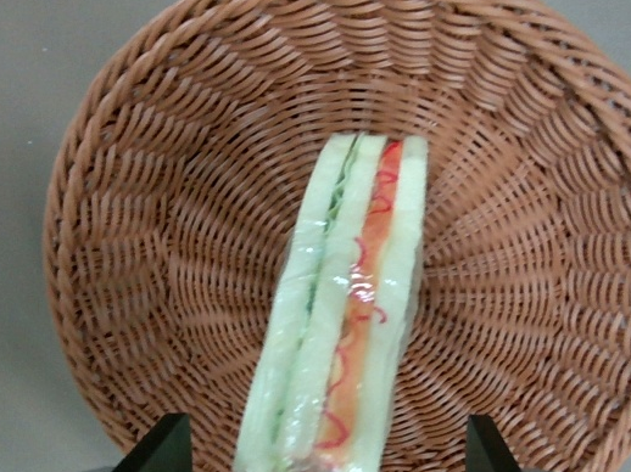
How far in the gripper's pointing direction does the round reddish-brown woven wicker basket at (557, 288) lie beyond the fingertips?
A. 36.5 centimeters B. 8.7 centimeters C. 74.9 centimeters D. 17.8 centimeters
B
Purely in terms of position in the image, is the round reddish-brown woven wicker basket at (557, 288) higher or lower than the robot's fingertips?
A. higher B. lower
A
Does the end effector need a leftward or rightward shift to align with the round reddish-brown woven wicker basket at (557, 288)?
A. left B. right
B
